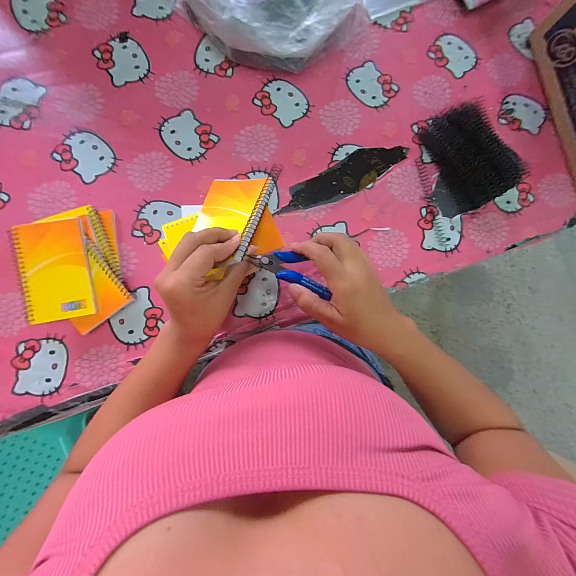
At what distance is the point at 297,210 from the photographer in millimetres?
418

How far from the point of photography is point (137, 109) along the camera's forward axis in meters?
0.418

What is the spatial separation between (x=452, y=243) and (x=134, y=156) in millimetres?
522

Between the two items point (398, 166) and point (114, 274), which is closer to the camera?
point (114, 274)

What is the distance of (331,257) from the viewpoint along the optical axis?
0.824 ft

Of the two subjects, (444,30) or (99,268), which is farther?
(444,30)

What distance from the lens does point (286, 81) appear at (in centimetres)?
43.7

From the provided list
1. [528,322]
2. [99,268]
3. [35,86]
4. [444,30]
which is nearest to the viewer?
[99,268]

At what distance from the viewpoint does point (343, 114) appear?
44.0 cm

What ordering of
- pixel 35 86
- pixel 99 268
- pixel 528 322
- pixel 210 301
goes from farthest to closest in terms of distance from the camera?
pixel 528 322
pixel 35 86
pixel 99 268
pixel 210 301

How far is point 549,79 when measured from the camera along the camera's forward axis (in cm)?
45.3

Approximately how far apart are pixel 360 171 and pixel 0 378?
615mm

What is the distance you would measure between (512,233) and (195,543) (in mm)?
567

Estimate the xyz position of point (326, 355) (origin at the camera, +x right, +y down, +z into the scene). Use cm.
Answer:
(4.2, 7.5, 28.9)

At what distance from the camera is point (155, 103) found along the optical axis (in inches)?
16.52

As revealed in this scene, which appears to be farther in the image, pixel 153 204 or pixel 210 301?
pixel 153 204

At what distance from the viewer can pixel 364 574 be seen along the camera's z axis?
112mm

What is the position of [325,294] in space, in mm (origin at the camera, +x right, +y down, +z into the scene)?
(39, 7, 271)

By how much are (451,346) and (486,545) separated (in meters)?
1.468

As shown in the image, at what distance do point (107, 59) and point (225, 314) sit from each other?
476 mm

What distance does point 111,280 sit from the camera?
36.5 cm

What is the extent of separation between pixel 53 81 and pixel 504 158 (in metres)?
0.715

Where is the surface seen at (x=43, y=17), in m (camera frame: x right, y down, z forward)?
(-0.386, -0.428, 0.415)
